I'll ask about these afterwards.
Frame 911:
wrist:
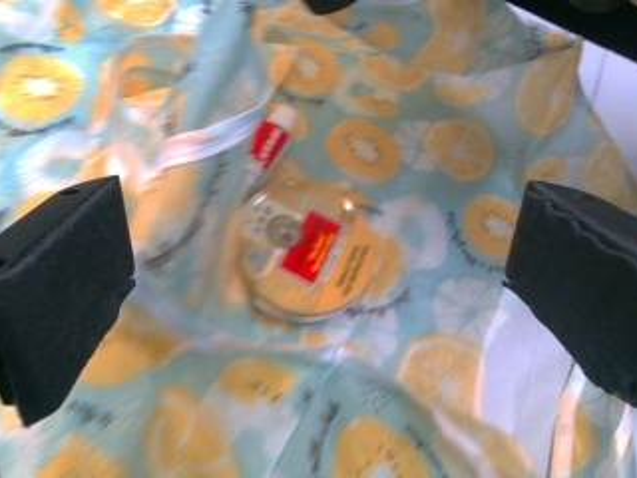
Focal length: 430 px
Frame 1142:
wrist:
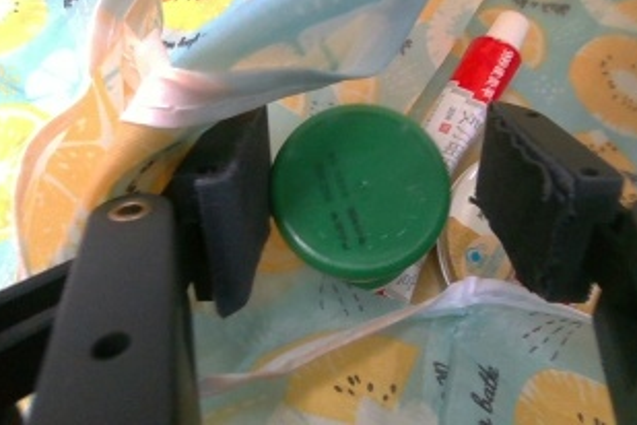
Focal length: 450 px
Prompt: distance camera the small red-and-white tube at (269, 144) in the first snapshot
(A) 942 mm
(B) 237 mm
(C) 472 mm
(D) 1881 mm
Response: (B)

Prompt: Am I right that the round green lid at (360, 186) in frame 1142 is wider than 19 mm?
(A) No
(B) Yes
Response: (B)

